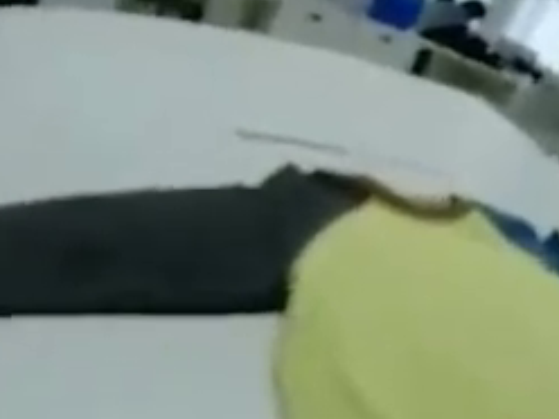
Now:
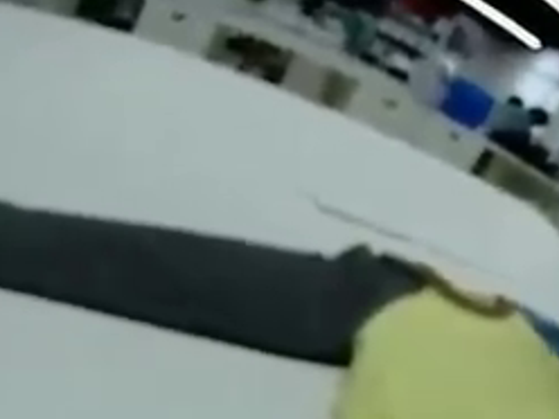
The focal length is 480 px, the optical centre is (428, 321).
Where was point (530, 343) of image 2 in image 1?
[492, 243]
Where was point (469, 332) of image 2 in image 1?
[421, 242]
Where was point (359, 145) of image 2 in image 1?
[283, 63]
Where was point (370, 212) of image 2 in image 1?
[298, 129]
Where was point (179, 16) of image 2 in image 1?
out of view
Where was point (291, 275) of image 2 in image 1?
[212, 217]
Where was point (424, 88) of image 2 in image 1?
out of view
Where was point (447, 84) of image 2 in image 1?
out of view
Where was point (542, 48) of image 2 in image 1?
out of view
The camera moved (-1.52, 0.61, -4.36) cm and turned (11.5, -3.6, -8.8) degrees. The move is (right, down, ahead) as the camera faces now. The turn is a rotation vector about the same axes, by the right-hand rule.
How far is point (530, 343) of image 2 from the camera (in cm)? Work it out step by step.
Same point in image 1: (492, 243)
Lens distortion: small
With the camera's turn undone = (492, 243) rotated by (-11.5, 3.6, 8.8) degrees = (526, 352)
Parallax in y = 352 − 343 = 9 px, too small to triangulate
Depth ≈ 51.3 cm
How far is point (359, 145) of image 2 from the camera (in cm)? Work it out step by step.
Same point in image 1: (283, 63)
Lens distortion: too large to triangulate
Depth ≈ 86.1 cm
